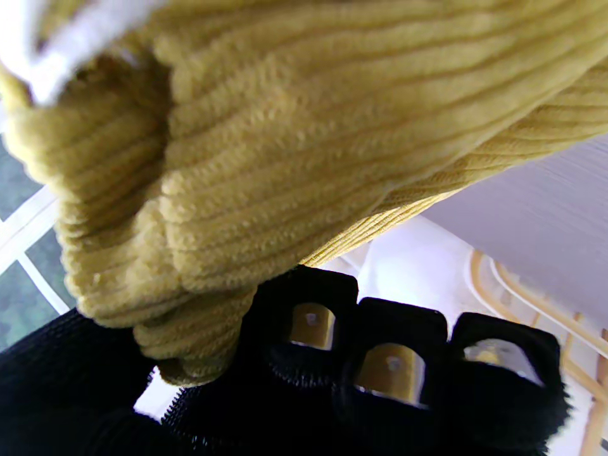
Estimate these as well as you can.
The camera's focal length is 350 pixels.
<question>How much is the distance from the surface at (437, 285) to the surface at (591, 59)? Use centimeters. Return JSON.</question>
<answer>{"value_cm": 41}</answer>
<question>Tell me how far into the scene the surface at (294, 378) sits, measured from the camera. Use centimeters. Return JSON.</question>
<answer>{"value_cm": 7}</answer>
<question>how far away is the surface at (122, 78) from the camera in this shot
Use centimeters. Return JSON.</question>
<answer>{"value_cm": 5}</answer>
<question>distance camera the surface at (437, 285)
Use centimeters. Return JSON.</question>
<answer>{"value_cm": 44}</answer>
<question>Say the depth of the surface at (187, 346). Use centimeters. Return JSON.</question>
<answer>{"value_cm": 6}</answer>
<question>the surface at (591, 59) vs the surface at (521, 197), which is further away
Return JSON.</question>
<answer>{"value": "surface at (521, 197)"}</answer>
